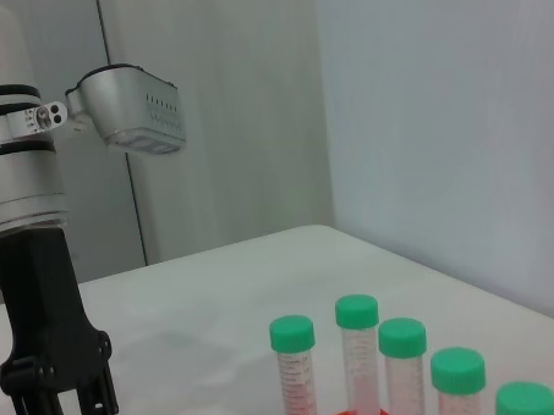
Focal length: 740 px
- I need to know: is pixel (97, 374) nearer the camera than pixel (166, 25) is? (Y/N)
- Y
- Give me the direct distance from pixel (201, 243) to pixel (412, 48).
- 0.86 m
- What's the depth to pixel (412, 48)?
- 0.70 m
- Q: distance between pixel (166, 25) and pixel (389, 83)?
- 0.72 m
- what depth is pixel (201, 243) at
- 1.48 m
